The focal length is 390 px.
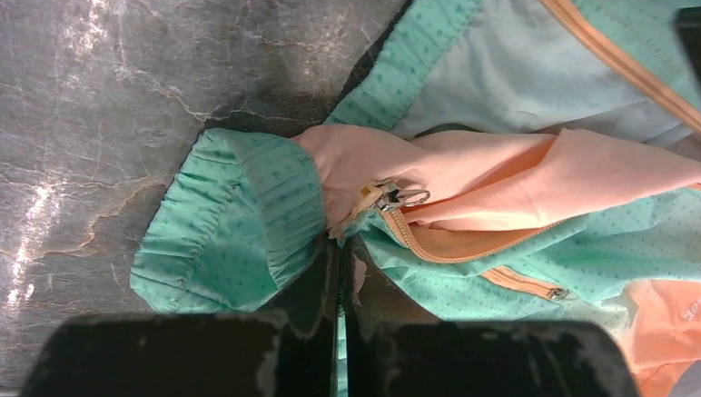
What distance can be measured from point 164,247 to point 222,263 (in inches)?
0.85

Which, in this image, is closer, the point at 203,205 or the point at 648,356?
the point at 203,205

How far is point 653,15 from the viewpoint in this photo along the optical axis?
0.464 ft

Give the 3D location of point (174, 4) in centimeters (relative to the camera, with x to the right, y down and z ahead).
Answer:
(-4.9, -5.4, 10.8)

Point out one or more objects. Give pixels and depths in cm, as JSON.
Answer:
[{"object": "metal zipper slider", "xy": [394, 195], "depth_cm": 13.5}, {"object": "orange zipper tape", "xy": [447, 245], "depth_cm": 16.1}]

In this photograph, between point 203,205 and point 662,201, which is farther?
point 662,201

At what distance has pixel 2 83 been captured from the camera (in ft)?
0.35

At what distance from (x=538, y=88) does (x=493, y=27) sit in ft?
0.11

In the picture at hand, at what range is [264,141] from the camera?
12.6 centimetres

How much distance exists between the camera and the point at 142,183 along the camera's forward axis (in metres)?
0.14

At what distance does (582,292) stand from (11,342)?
27.5 cm

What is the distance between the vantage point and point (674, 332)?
0.38 metres

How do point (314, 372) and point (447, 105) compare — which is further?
point (447, 105)

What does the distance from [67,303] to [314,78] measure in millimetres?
142

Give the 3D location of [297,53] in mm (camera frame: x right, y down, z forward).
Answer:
(-17, -47, 125)

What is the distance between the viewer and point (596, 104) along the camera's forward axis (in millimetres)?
167

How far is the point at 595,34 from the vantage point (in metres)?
0.14

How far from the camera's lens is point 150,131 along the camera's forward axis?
0.421ft
